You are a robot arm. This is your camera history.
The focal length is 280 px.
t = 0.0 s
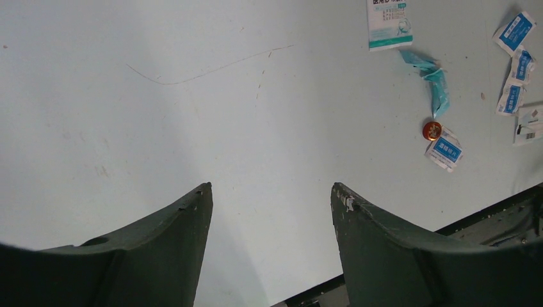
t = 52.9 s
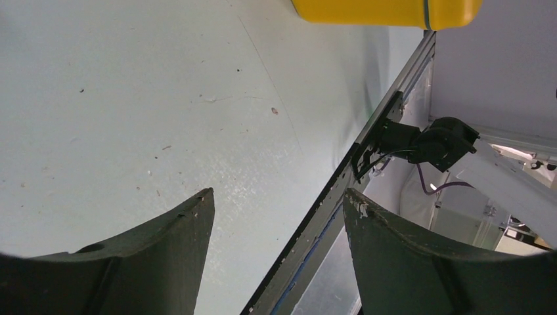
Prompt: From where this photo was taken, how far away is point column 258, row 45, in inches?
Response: Approx. 10 inches.

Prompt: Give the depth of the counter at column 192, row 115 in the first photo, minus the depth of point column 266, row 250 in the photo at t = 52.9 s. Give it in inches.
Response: -3 inches.

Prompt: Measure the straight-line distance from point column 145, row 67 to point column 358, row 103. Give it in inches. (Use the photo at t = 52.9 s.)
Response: Approx. 13 inches.

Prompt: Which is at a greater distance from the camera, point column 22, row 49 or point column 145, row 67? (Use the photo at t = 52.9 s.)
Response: Point column 145, row 67.

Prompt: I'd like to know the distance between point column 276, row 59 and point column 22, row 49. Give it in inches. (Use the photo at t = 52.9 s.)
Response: Approx. 8 inches.

